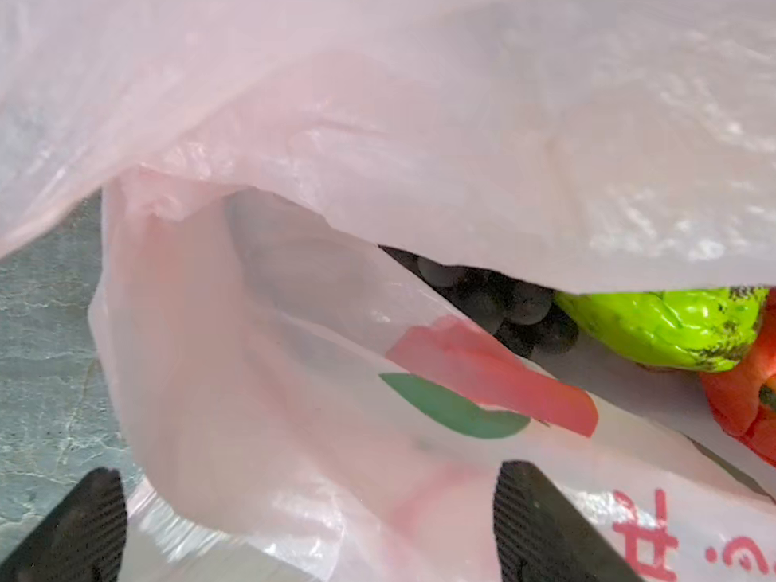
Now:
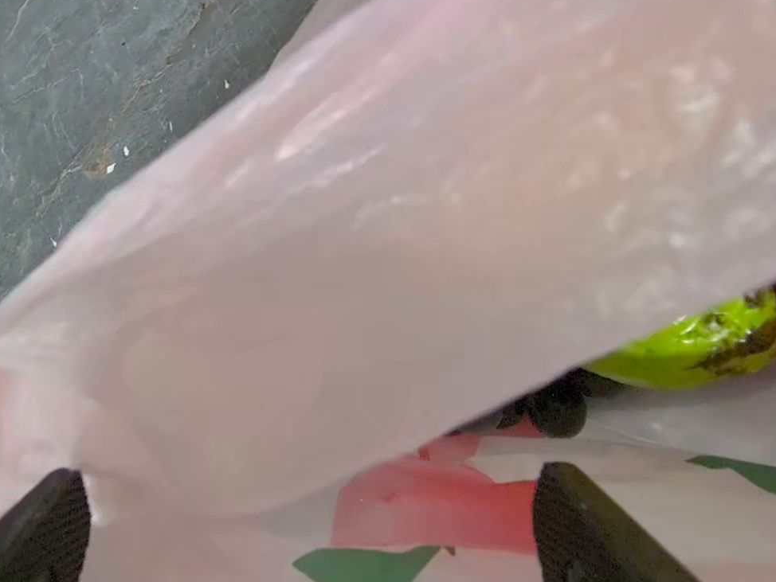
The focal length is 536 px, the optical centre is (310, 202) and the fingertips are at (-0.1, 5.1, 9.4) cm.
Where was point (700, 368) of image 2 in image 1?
[698, 353]
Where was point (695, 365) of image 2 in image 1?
[698, 350]
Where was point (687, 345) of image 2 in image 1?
[704, 334]
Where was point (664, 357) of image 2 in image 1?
[686, 334]
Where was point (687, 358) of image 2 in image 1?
[698, 343]
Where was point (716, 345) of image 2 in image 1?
[720, 344]
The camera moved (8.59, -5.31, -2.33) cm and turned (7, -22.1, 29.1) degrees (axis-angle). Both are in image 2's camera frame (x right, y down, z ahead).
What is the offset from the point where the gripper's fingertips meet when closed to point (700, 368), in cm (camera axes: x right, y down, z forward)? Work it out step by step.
Match in image 1: (698, 353)
Lens distortion: small
With the camera's turn undone = (698, 353) rotated by (-7, 22.1, -29.1) degrees = (1253, 120)
Shift in x = 1253 - 700 = 553 px
Pixels from centre = 1253 - 310 = 943 px
Depth = (focal length × move right - pixels from centre × move ahead) / shift = (536 × 8.59 - 943 × (-2.33)) / 553 = (4604.24 - (-2197.19)) / 553 = 6801.43 / 553 = 12.3 cm
Right of the camera ≈ 9.0 cm
Down from the camera ≈ 3.6 cm
From the fingertips = (right, down, depth) - fingertips = (9.0, 3.6, 12.3) - (-0.1, 5.1, 9.4) = (9.1, -1.5, 2.9) cm
Is that point where the fingertips would close? no
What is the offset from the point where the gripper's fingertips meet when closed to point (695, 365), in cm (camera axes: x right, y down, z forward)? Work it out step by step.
Match in image 1: (698, 350)
Lens distortion: small
With the camera's turn undone = (698, 350) rotated by (-7, 22.1, -29.1) degrees = (1249, 116)
Shift in x = 1249 - 695 = 554 px
Pixels from centre = 1249 - 310 = 939 px
Depth = (focal length × move right - pixels from centre × move ahead) / shift = (536 × 8.59 - 939 × (-2.33)) / 554 = (4604.24 - (-2187.87)) / 554 = 6792.11 / 554 = 12.3 cm
Right of the camera ≈ 8.9 cm
Down from the camera ≈ 3.5 cm
From the fingertips = (right, down, depth) - fingertips = (8.9, 3.5, 12.3) - (-0.1, 5.1, 9.4) = (9.0, -1.6, 2.9) cm
Is that point where the fingertips would close? no
